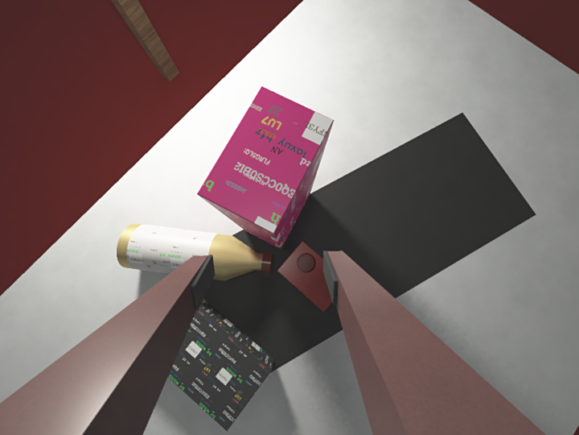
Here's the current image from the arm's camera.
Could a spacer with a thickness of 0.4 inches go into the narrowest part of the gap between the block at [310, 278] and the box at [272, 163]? yep
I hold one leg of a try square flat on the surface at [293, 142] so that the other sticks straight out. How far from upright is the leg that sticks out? 0 degrees
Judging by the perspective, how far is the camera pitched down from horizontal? 80 degrees
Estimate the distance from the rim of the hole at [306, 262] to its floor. 1.2 inches
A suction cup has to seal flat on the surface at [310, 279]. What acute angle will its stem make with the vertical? 0 degrees
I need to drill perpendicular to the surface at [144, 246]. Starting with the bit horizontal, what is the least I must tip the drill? 87 degrees
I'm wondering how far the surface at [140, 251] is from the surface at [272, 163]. 10.4 inches
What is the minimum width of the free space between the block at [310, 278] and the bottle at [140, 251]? 0.4 inches
